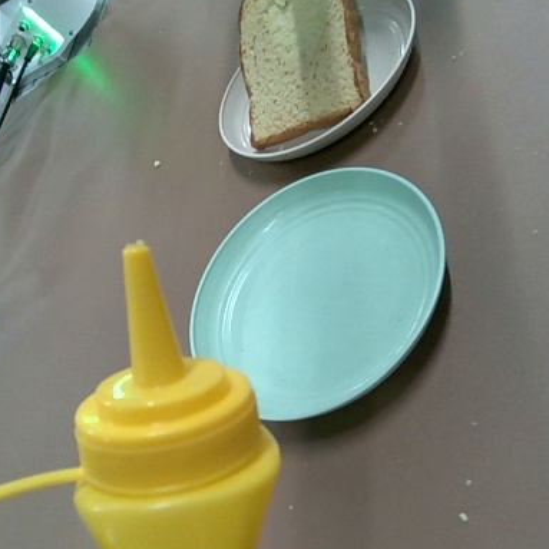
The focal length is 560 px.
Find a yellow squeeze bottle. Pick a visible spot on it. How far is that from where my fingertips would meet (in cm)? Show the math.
Where the fingertips would meet: pixel (206, 535), depth ≈ 16.4 cm
Yellow squeeze bottle: pixel (179, 459), depth ≈ 10.4 cm
Ahead = object depth − fingertip depth = 10.4 − 16.4 = -6.0 cm
Right of the fingertips ≈ -0.1 cm
Down from the fingertips ≈ -3.6 cm
Total distance = √(ahead² + right² + down²) = √((-6.0)² + (-0.1)² + (-3.6)²) = 7.0 cm
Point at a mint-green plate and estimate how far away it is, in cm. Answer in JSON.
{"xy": [317, 296], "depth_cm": 40.3}
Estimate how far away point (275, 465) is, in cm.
11.6
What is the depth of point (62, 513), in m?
0.466
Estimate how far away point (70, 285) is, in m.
0.622
